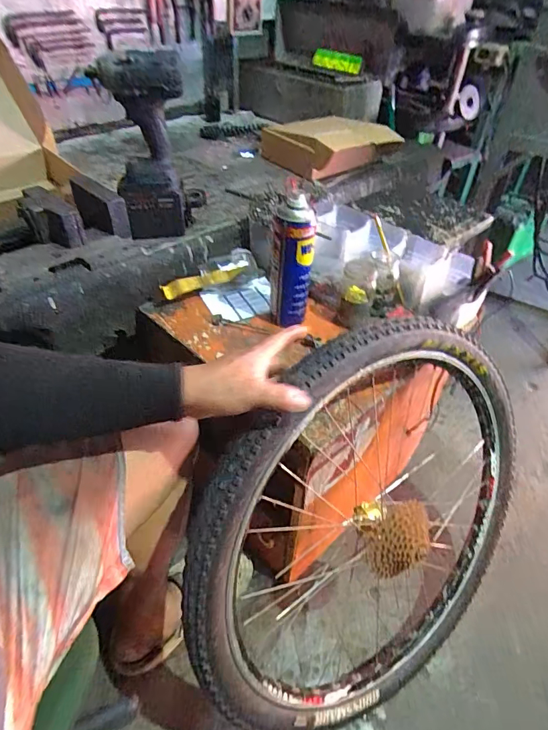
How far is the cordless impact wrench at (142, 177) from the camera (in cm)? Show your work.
Opposite edges: (130, 50), (154, 238)
Actual size across the view ≈ 33.6 cm
Size in the image = √((154 − 130)² + (238 − 50)²) = 190 px
Focal length ≈ 440 px
Distance from the camera = focal length × actual size / size in the image = 440 × 33.6 / 190 = 77.8 cm
